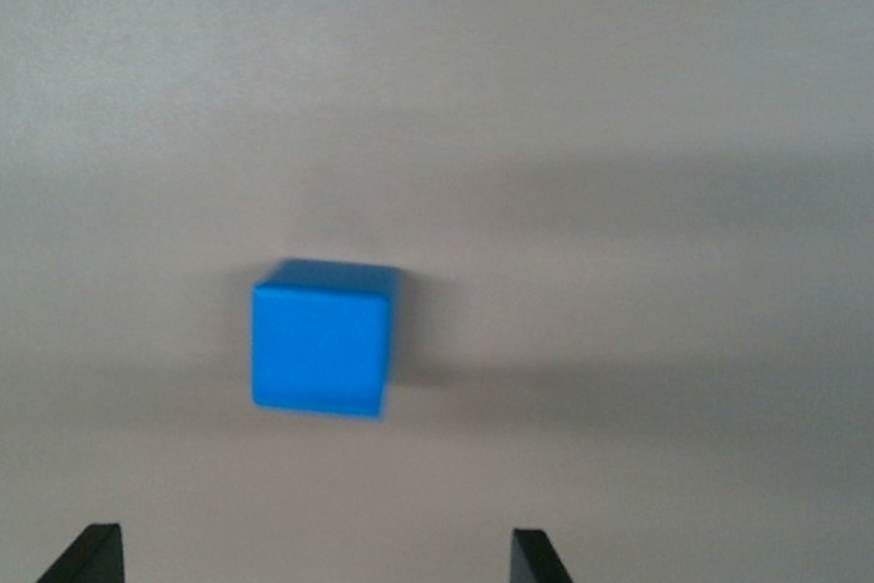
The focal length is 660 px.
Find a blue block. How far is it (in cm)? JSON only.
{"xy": [322, 314], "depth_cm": 23.3}
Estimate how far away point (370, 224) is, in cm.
27.4
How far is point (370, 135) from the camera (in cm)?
26.4
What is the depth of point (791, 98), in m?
0.243
